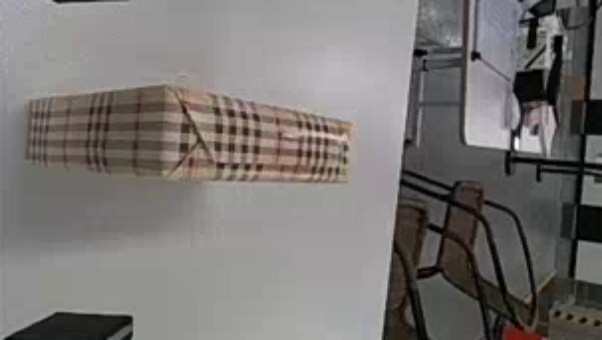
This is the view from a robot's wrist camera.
[INFO] distance from camera to the surface at [571, 263]: 326.1 inches
[INFO] camera depth of the surface at [312, 142]: 7.3 inches
[INFO] excess range of the surface at [86, 239] relative to the surface at [273, 144]: 2.3 inches
[INFO] estimated depth of the surface at [243, 124]: 6.1 inches
